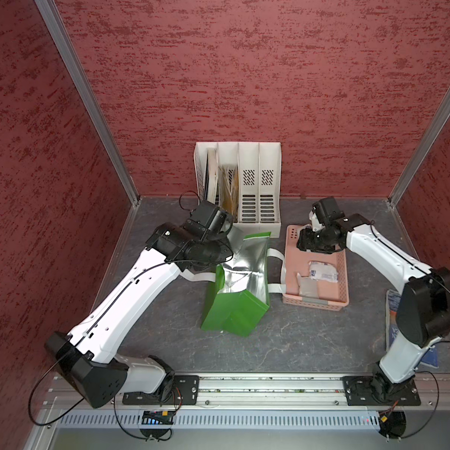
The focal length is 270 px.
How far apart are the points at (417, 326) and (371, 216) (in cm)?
75.5
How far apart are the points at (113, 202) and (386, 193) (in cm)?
118.9
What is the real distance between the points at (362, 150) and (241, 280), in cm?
69.1
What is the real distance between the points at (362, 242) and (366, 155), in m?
0.630
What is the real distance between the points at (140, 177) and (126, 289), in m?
0.862
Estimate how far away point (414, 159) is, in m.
1.074
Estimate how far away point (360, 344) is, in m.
0.840
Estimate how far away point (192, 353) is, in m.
0.819
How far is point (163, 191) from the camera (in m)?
1.250
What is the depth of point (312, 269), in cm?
96.4
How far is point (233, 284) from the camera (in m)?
0.968
